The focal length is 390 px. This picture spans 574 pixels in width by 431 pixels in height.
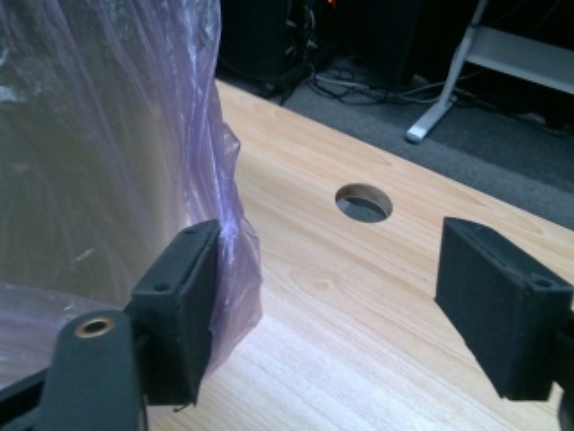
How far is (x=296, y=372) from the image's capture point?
0.730 ft

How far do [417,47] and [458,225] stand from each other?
5.703 feet

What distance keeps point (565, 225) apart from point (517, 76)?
2.177ft

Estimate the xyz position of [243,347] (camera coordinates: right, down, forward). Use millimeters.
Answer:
(-26, 78, 230)

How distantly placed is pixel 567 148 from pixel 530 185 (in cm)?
42.6

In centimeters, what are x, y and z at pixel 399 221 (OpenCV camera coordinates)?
(9.3, 0.5, 31.9)

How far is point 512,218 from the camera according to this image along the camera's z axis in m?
0.34

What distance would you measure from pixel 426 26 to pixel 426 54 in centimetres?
20.9

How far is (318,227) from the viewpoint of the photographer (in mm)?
306

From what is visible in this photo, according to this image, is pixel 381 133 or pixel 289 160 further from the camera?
pixel 381 133

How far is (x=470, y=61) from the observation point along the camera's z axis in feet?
5.79

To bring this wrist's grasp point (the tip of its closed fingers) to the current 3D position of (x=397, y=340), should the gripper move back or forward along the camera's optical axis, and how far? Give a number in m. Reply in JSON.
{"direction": "forward", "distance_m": 0.130}

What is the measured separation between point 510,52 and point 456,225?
1.83 metres

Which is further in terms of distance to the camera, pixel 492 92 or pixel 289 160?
pixel 492 92

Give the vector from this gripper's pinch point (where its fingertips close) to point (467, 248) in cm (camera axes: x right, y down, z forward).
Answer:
(2.8, -0.1, -2.6)

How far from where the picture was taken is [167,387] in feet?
0.22

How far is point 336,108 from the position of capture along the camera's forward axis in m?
1.75

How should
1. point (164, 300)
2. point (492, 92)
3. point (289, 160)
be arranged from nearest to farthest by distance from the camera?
point (164, 300)
point (289, 160)
point (492, 92)

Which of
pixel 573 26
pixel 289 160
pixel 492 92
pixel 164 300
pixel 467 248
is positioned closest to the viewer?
pixel 164 300

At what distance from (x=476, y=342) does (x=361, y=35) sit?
6.382ft

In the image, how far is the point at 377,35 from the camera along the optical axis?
66.48 inches

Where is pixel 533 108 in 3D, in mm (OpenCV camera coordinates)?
(1154, -499, 1778)

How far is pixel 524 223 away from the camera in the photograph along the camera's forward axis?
1.088 ft

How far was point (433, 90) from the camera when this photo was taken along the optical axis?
6.138 ft

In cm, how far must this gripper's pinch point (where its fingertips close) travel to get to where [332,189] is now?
23.1

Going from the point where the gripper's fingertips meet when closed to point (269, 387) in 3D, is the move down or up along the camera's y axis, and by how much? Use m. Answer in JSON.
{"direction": "down", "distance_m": 0.086}
